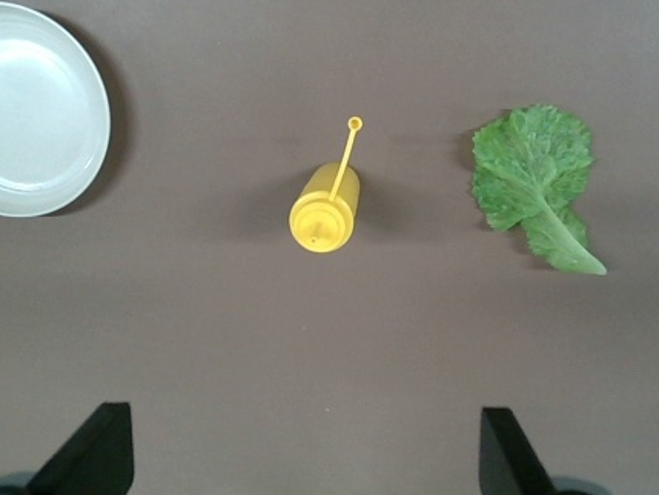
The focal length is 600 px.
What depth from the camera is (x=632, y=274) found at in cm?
57.7

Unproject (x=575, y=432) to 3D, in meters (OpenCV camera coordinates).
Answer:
(0.261, 0.196, 0.634)

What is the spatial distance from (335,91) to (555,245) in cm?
24.9

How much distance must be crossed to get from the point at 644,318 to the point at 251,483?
0.455 m

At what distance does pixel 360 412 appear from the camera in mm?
646

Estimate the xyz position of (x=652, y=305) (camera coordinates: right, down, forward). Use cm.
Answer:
(32.3, 5.8, 58.5)

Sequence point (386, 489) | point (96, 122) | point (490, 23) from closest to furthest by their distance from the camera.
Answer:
point (490, 23)
point (96, 122)
point (386, 489)

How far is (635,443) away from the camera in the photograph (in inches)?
24.92

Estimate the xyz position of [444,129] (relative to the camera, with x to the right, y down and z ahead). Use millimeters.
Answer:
(108, -111, 549)

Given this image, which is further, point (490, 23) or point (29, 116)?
point (29, 116)

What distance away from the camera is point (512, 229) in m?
0.573

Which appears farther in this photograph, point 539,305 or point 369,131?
point 539,305

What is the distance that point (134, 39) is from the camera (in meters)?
0.545

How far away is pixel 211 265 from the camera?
0.608 meters

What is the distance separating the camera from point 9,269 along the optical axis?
0.626m

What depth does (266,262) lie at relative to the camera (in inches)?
23.71

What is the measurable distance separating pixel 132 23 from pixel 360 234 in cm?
29.1

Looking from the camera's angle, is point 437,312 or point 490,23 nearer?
point 490,23

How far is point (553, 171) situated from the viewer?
53.0cm

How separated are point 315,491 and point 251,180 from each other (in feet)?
1.166

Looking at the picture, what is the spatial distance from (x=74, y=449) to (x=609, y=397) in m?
0.609

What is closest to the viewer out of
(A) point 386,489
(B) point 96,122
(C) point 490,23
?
(C) point 490,23

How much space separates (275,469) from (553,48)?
0.523m
